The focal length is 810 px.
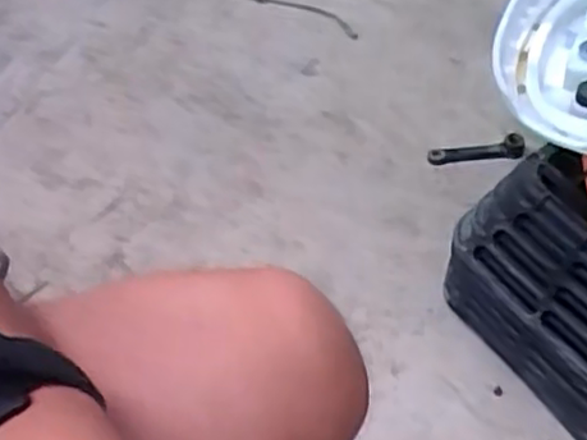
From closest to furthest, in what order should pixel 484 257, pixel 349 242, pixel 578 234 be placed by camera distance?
pixel 578 234
pixel 484 257
pixel 349 242

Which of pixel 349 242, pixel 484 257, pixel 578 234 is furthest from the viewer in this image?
pixel 349 242

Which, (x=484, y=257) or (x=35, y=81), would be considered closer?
(x=484, y=257)

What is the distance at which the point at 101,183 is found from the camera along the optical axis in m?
0.964

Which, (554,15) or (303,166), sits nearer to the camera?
(554,15)

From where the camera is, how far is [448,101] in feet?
3.425

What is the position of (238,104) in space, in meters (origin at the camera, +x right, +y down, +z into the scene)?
(-0.063, -0.141, 1.010)

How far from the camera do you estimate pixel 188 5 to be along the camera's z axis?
113.3 centimetres

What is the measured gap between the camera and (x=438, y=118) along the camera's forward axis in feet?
3.394

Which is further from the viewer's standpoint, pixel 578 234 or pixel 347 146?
pixel 347 146

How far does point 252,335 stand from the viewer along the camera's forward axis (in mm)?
316

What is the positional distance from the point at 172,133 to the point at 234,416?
0.714m

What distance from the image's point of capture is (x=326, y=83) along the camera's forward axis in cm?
104.3

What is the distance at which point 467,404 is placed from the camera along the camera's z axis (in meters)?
0.784

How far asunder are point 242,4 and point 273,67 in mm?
126

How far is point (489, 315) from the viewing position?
2.533 ft

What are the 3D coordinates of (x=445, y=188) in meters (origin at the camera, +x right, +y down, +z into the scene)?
(0.180, -0.037, 0.942)

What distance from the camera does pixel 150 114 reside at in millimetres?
1000

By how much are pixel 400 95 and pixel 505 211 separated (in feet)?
1.294

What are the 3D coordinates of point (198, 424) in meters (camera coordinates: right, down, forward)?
(-0.031, 0.070, 0.295)

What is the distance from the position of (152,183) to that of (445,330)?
36.8cm

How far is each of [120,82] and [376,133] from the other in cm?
31.2

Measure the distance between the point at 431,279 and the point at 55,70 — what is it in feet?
1.699
